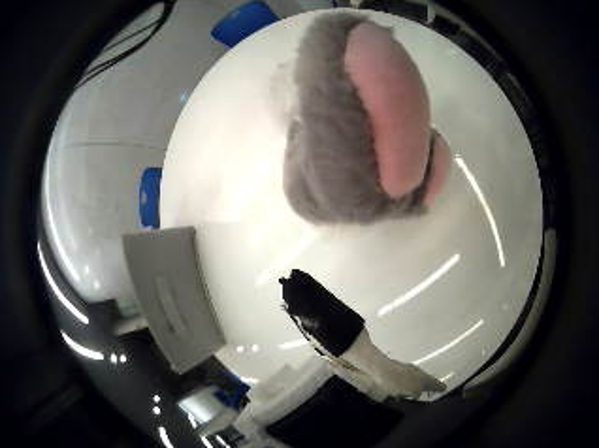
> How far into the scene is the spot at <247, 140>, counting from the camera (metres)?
About 0.171 m.
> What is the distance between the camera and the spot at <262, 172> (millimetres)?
About 162 mm.
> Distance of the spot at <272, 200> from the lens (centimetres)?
About 15.9 cm.
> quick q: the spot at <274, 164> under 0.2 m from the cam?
Yes.
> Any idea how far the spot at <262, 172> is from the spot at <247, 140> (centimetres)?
About 6.0 cm.
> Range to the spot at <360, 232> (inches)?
About 4.7 in.
